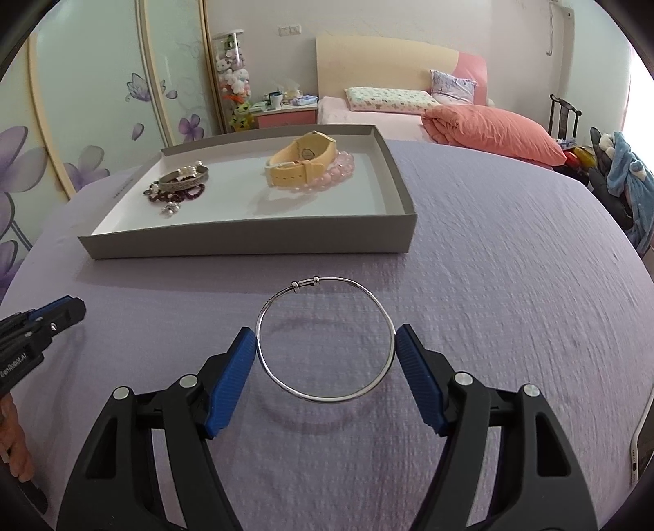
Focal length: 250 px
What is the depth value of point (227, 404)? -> 73mm
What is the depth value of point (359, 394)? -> 112mm
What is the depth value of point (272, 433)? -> 102mm
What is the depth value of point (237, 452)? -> 94mm
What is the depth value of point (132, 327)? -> 142mm
